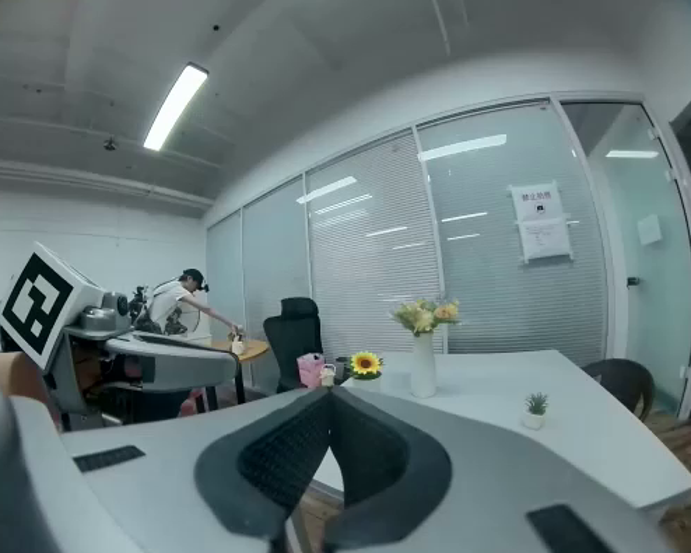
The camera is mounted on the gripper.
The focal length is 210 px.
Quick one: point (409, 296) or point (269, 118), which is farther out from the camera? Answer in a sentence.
From the camera's viewpoint, the farther of point (269, 118) and point (409, 296) is point (269, 118).
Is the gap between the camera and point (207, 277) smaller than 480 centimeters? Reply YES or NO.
YES
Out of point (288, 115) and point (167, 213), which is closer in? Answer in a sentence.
When point (288, 115) and point (167, 213) are compared by distance to the camera, the closer is point (288, 115).
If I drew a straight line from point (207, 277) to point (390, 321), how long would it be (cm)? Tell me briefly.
The straight-line distance between point (207, 277) and point (390, 321) is 268 centimeters.
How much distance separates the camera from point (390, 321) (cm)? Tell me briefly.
The photo places point (390, 321) at a depth of 148 centimeters.
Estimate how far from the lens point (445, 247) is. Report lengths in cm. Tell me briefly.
Looking through the camera, point (445, 247) is about 132 centimeters away.
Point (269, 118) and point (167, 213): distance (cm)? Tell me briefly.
The distance separating point (269, 118) and point (167, 213) is roughly 196 centimeters.
